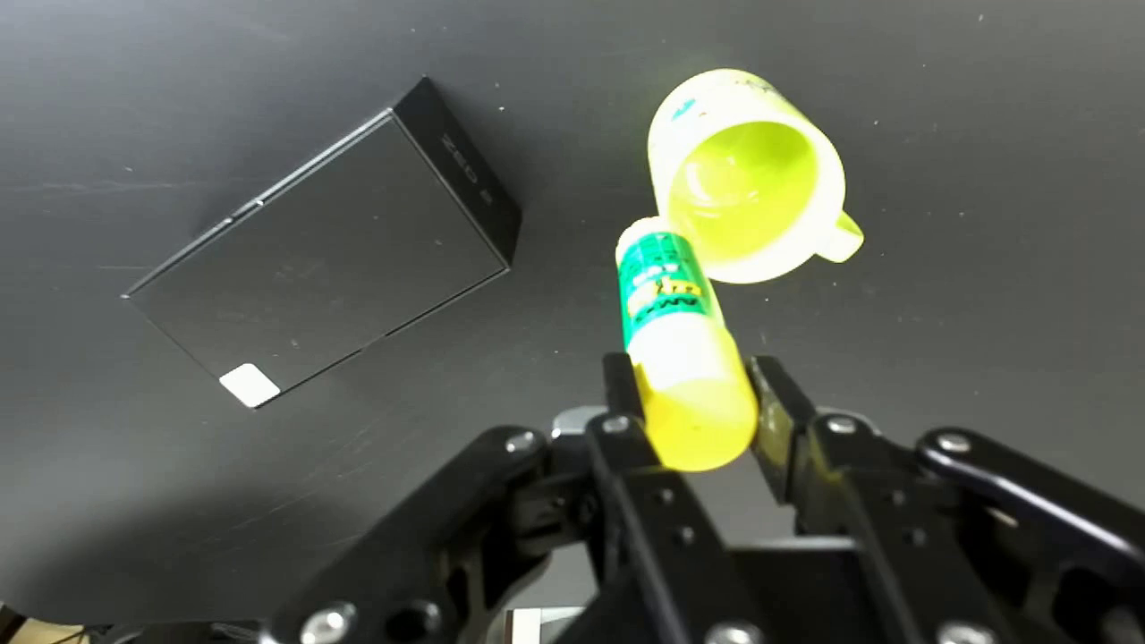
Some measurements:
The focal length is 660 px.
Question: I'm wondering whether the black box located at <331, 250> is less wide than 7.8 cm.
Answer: No.

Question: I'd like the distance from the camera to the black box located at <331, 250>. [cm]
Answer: ~35.5 cm.

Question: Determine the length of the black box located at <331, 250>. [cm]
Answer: ~20.9 cm.

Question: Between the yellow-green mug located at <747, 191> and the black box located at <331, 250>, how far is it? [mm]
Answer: ~240 mm.

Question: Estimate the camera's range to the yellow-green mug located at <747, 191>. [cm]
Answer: ~39.1 cm.

